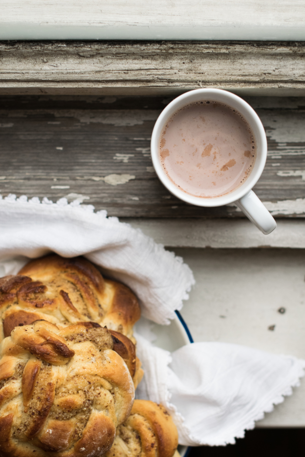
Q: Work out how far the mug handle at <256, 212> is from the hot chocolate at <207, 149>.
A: Approximately 0.061 m
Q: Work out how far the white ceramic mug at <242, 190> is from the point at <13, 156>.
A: Approximately 0.193 m
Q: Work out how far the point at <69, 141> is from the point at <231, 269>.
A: Approximately 0.183 m
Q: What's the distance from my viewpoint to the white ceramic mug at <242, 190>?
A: Approximately 0.346 m
